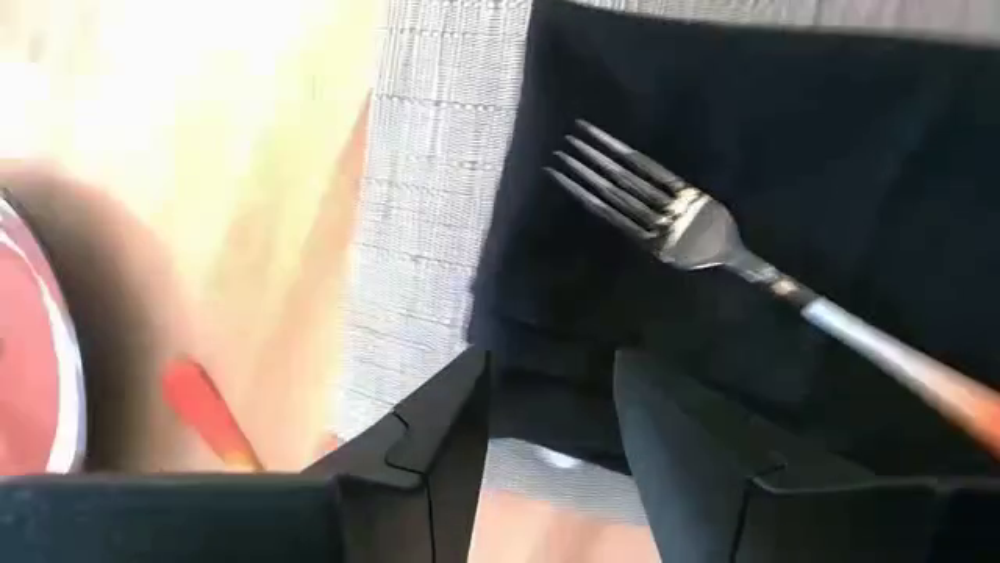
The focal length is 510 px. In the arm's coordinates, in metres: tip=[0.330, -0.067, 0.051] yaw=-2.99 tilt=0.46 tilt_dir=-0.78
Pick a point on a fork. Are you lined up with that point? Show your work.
Fork: at (667, 216)
Going straight down, the gripper lands at: (579, 352)
Gap right in the image: about 0.025 m
Gap up in the image: about 0.038 m
Image right, in the arm's axes = (cos(yaw), sin(yaw)) = (cos(-2.99), sin(-2.99)) = (-0.989, -0.151)
Image up, in the arm's axes = (-sin(yaw), cos(yaw)) = (0.151, -0.989)
Move = gap right * image right + gap up * image up = 0.025 * (-0.989, -0.151) + 0.038 * (0.151, -0.989) = (-0.019, -0.041) m
Goal = tip + move = (0.330, -0.067) + (-0.019, -0.041) = (0.311, -0.108) m
Distance to move = sqrt((-0.019)^2 + (-0.041)^2) = 0.045 m
Lined up (within 0.02 m)? 0.045 >= 0.02, so no
